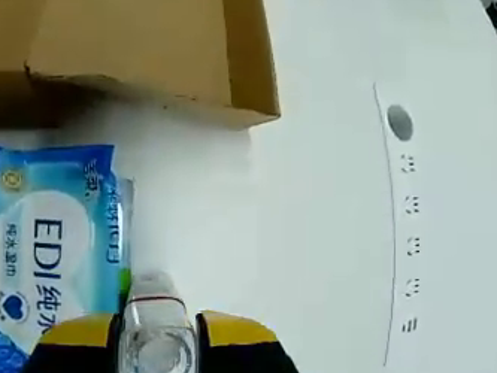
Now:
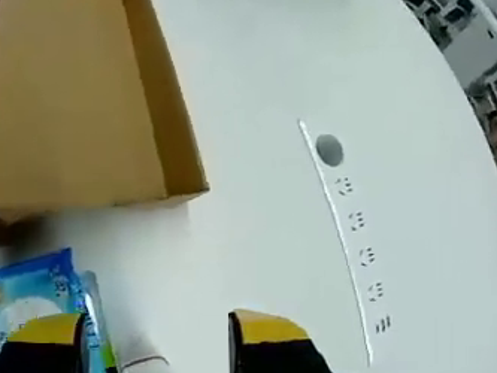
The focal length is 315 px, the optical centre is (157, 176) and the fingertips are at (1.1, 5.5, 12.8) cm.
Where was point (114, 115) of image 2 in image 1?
[189, 18]
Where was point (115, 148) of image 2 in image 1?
[186, 48]
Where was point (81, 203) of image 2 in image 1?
[137, 91]
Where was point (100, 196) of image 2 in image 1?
[161, 82]
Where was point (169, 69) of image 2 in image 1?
out of view
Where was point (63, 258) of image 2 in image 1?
[102, 154]
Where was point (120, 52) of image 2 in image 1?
out of view
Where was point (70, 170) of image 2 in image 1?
[134, 54]
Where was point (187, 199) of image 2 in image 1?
[252, 123]
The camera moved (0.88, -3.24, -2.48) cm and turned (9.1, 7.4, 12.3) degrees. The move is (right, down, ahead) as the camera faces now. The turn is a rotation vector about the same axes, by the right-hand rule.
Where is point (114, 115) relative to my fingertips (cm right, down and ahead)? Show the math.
Same point in image 1: (189, 18)
Lens distortion: too large to triangulate
Depth by eye ≈ 26.4 cm
Right of the camera ≈ -3.7 cm
Down from the camera ≈ -5.3 cm
From the fingertips = (right, down, depth) - fingertips = (-3.7, -5.3, 26.4) - (1.1, 5.5, 12.8) = (-4.8, -10.8, 13.6) cm
If I closed now, would that point be between the fingertips? no
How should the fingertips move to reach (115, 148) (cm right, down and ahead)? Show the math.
Same point in image 1: (186, 48)
Lens distortion: too large to triangulate
Depth by eye ≈ 25.0 cm
Right of the camera = (x - centre x) × depth / focal length = (115 - 157) × 25.0 / 315 = -3.3 cm
Down from the camera = (y - centre y) × depth / focal length = (148 - 176) × 25.0 / 315 = -2.2 cm
From the fingertips = (right, down, depth) - fingertips = (-3.3, -2.2, 25.0) - (1.1, 5.5, 12.8) = (-4.4, -7.7, 12.2) cm
If I closed now, would that point be between the fingertips? no
